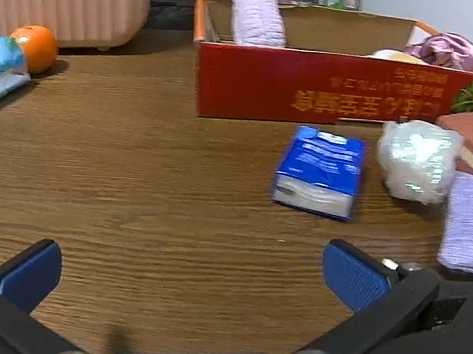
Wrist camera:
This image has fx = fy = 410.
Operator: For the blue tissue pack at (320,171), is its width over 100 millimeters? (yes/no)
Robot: no
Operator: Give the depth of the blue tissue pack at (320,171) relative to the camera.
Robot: 10.0 inches
